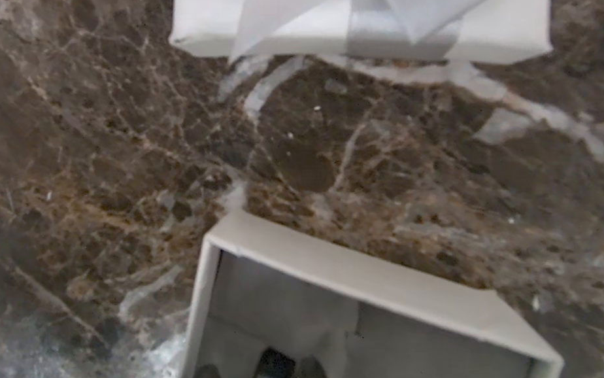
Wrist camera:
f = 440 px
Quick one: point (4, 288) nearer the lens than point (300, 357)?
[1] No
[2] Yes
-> 1
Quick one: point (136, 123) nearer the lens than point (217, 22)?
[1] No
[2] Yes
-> 1
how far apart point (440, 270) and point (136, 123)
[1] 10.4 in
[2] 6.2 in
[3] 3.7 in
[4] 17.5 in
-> 3
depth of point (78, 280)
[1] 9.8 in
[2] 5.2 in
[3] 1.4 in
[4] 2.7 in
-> 2
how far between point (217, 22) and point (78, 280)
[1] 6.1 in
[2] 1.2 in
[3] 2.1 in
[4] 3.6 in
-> 4
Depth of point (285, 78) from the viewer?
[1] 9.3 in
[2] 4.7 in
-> 2
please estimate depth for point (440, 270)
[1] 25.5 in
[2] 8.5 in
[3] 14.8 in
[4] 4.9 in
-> 4
